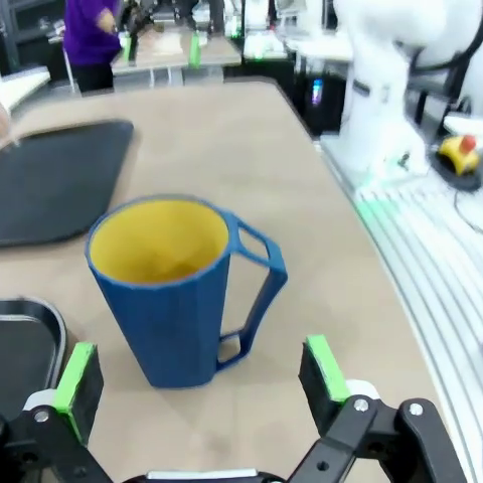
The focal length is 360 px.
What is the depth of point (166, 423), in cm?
22.9
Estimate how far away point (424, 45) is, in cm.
48.9
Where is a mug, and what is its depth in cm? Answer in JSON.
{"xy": [177, 284], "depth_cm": 16.4}
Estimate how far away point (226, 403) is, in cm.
23.8
